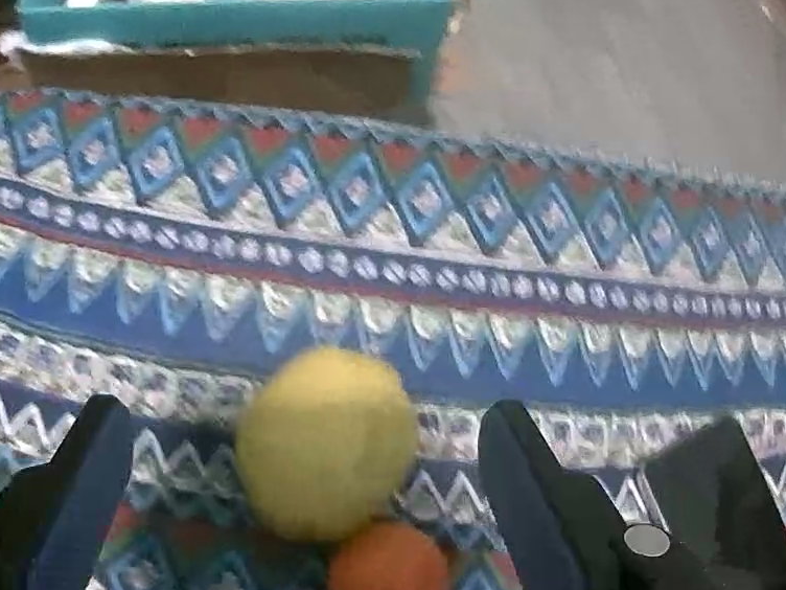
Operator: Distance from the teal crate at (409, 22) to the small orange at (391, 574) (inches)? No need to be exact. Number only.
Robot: 16
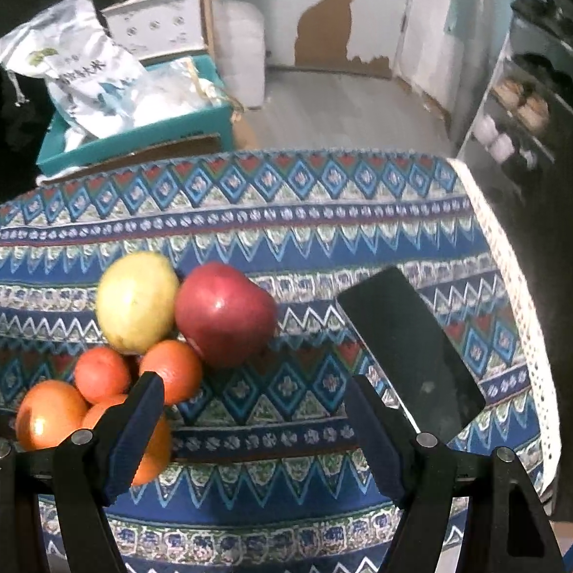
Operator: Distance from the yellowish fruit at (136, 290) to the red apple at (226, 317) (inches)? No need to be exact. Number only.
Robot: 3
